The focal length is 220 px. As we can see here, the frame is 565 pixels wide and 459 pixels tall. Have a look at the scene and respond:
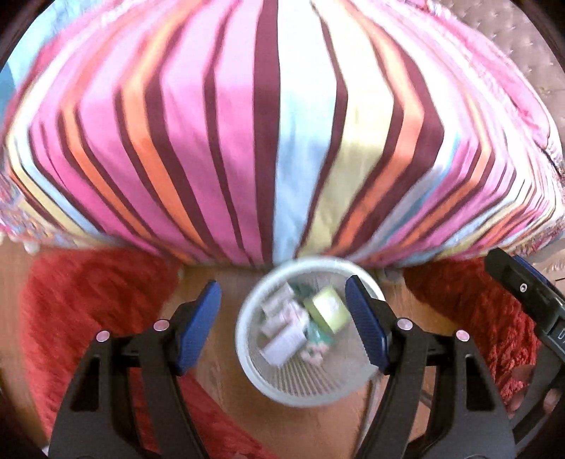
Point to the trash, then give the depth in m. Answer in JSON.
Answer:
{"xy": [296, 328], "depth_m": 0.384}

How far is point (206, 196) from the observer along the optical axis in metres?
0.162

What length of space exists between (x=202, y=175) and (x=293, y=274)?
0.824 ft

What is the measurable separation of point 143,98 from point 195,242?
17.6cm

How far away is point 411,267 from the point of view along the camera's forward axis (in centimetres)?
42.5

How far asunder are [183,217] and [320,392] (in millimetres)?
339

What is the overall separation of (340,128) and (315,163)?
0.029 metres

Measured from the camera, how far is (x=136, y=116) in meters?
0.095

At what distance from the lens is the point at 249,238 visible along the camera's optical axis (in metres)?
0.230

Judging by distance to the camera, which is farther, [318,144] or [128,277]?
[128,277]

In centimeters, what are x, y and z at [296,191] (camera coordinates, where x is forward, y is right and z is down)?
(16.0, 1.1, -2.9)

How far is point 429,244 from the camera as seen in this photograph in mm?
268

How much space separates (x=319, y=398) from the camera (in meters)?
0.274

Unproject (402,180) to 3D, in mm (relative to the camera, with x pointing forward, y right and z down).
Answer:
(148, 93, -39)

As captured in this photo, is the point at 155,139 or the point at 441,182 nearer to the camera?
the point at 155,139

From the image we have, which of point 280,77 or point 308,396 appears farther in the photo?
point 308,396

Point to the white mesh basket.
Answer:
[247,356]

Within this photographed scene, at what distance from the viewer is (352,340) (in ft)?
1.274

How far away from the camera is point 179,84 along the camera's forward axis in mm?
90
